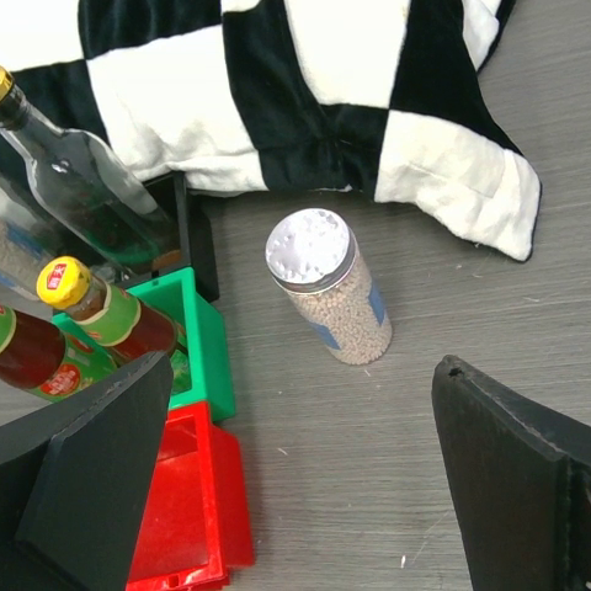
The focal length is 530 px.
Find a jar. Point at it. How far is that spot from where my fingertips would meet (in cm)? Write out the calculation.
Where the fingertips would meet: pixel (296, 366), depth ~ 14.9 cm
Jar: pixel (315, 261), depth ~ 32.9 cm
Forward = object depth - fingertip depth = 32.9 - 14.9 = 18.0 cm
Right of the fingertips ~ 0.8 cm
Down from the fingertips ~ -4.3 cm
Total distance = sqrt(forward**2 + right**2 + down**2) = sqrt(18.0**2 + 0.8**2 + (-4.3)**2) = 18.5 cm
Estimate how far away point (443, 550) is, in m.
0.371
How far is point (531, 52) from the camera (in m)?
0.541
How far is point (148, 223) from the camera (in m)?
0.439
